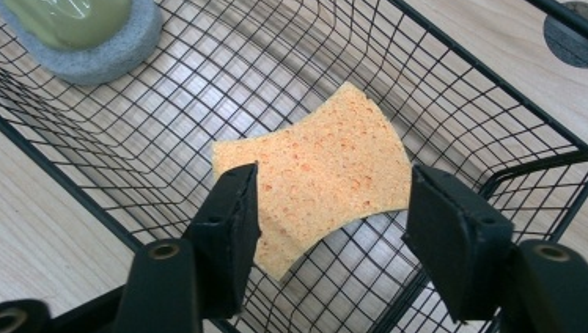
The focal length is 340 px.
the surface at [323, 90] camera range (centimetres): 22
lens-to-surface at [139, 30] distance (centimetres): 21
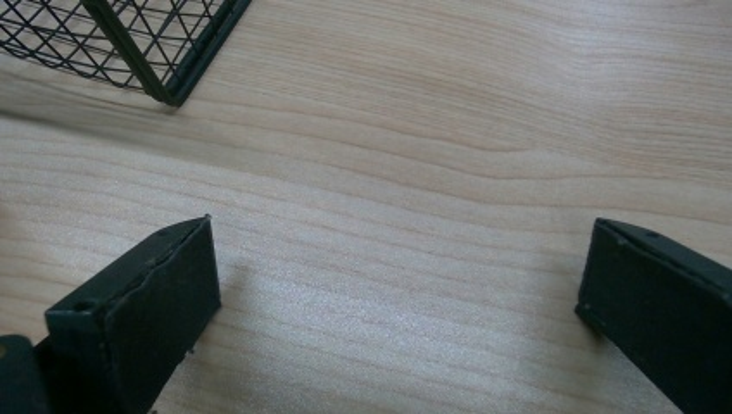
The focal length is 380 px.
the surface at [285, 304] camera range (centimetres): 10
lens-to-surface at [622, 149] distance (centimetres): 12
